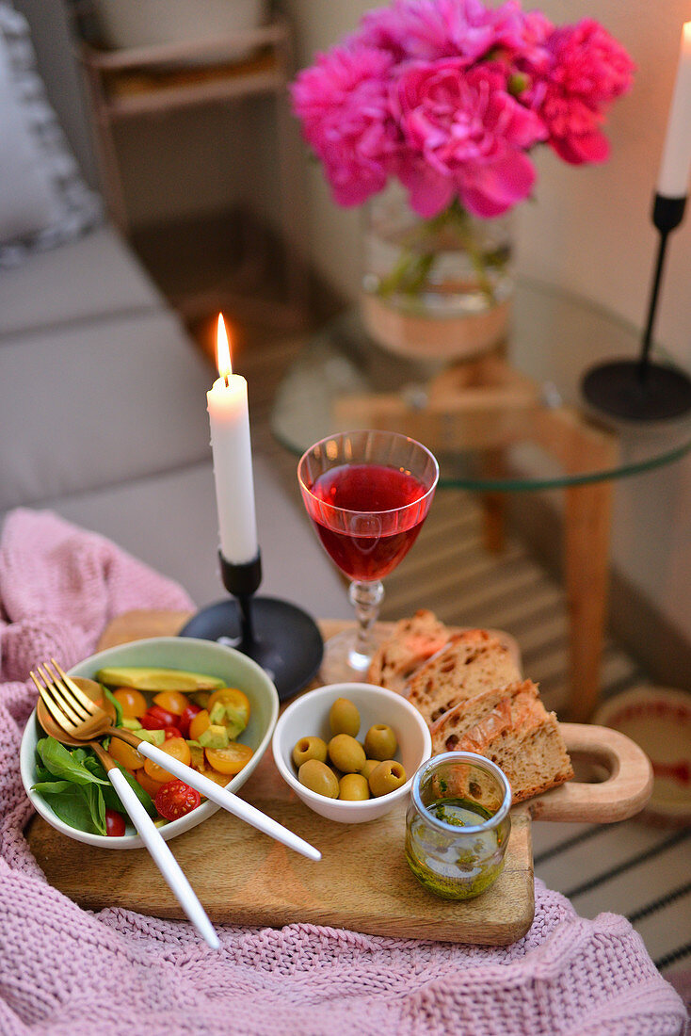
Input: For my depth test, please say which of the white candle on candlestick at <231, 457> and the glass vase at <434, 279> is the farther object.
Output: glass vase
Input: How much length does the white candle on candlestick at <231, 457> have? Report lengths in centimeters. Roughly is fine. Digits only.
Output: 14
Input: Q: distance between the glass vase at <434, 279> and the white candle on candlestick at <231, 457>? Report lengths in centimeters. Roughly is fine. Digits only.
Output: 52
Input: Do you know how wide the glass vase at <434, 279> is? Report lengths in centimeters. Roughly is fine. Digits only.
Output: 16
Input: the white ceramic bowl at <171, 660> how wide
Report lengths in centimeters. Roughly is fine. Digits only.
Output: 16
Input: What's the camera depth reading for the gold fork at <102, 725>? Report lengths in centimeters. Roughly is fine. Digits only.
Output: 79
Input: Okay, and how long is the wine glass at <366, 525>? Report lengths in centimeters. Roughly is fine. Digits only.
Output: 15
